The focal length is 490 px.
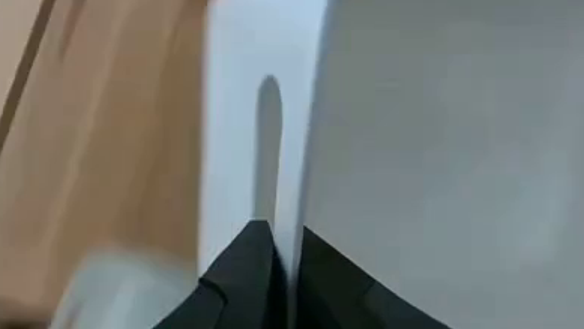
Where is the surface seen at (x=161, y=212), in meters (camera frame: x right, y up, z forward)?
(-0.108, -0.040, 0.392)

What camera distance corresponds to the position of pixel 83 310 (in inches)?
14.61

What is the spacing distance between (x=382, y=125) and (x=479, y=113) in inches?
1.73

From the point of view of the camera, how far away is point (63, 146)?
40.3 cm

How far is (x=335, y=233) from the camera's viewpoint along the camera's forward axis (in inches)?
7.13

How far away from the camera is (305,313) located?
0.255 feet

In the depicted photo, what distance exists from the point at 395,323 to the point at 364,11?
0.12 metres

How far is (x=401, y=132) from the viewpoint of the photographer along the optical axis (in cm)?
19.1

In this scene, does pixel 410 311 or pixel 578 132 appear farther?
pixel 578 132

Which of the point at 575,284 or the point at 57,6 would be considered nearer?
the point at 575,284

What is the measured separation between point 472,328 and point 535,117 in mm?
89

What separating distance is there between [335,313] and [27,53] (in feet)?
1.48

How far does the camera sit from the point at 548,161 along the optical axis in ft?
0.72

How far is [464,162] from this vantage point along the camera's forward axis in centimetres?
20.7

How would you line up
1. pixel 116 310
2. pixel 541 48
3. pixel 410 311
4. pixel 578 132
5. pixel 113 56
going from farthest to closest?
pixel 113 56
pixel 116 310
pixel 578 132
pixel 541 48
pixel 410 311

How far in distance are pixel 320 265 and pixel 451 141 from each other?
13.6 cm

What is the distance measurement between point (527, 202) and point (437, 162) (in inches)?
1.91

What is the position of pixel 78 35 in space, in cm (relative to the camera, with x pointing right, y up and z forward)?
(-19.7, 11.9, 42.8)

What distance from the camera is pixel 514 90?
0.20m

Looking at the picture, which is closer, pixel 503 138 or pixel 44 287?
pixel 503 138

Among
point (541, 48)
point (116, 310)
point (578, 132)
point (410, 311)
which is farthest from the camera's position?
point (116, 310)

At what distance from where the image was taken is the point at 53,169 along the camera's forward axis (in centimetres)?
39.7

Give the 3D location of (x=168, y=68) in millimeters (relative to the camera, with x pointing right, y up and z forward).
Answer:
(-110, 85, 423)
